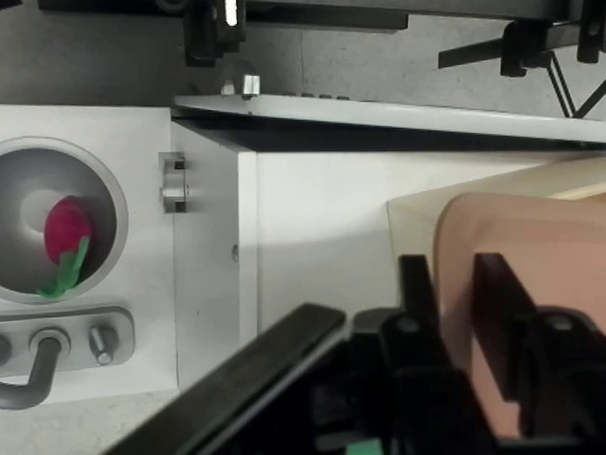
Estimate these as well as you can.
camera-to-surface at 115,30 distance: 103 cm
spatial distance the surface at 126,334 to the surface at 455,94: 81 cm
the surface at 455,94 camera depth: 121 cm
distance to the surface at 37,412 minus distance to the surface at 565,343: 103 cm
which nearer the surface at 70,112 or the surface at 2,91: The surface at 70,112
the surface at 126,334 range from camera: 66 cm
3D dist the surface at 37,412 to the surface at 70,112: 71 cm
